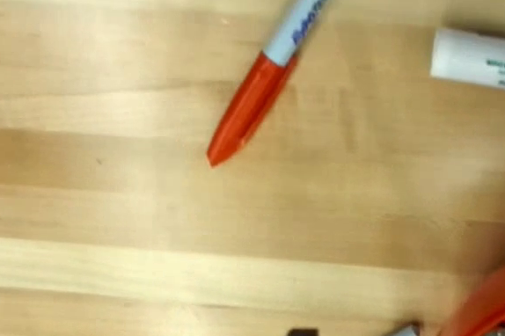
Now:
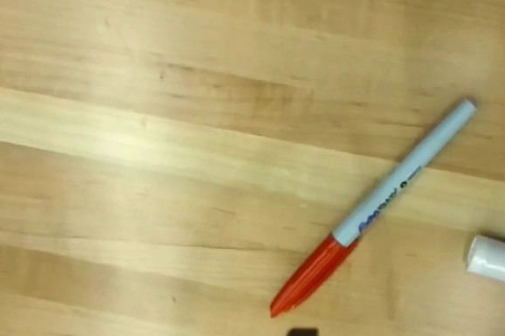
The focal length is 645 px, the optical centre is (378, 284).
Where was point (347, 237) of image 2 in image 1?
[282, 53]
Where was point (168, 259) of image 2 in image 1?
[82, 112]
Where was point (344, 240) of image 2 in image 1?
[279, 58]
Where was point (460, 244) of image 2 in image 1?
[420, 43]
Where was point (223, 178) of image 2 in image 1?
out of view
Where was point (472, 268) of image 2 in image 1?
[437, 72]
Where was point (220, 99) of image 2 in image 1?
out of view
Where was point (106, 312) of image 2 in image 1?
[28, 186]
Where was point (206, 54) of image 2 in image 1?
out of view
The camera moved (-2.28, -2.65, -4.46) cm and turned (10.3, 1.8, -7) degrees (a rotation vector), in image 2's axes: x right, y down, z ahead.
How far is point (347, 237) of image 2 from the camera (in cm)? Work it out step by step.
In image 1: (282, 53)
Lens distortion: small
Without the rotation = (282, 53) rotated by (-10.3, -1.8, 7) degrees = (287, 166)
Parallax in y = 166 - 237 = -71 px
Pixels from centre = 166 - 284 = -118 px
Depth = (focal length * move down - pixels from centre * move ahead) / parallax = (645 * (-2.65) - (-118) * (-4.46)) / (-71) = (-1709.25 - 526.28) / (-71) = -2235.53 / (-71) = 31.5 cm
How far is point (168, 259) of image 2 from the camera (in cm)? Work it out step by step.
In image 1: (82, 112)
Lens distortion: small
Without the rotation = (82, 112) rotated by (-10.3, -1.8, 7) degrees = (84, 195)
Parallax in x = 84 - 168 = -84 px
Pixels from centre = 84 - 378 = -294 px
Depth = (focal length * move right - pixels from centre * move ahead) / parallax = (645 * (-2.28) - (-294) * (-4.46)) / (-84) = (-1470.6 - 1311.24) / (-84) = -2781.84 / (-84) = 33.1 cm
